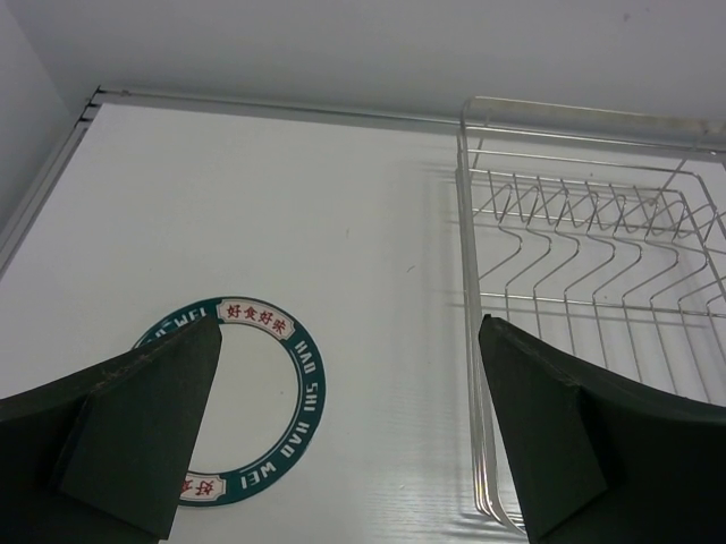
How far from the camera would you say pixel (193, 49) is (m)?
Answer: 0.586 m.
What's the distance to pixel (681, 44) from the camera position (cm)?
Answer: 55.5 cm.
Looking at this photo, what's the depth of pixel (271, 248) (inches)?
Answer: 18.7 in.
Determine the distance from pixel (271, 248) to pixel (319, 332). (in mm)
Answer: 112 mm.
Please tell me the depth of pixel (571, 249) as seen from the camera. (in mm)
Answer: 506 mm.
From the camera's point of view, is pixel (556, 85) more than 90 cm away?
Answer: No.
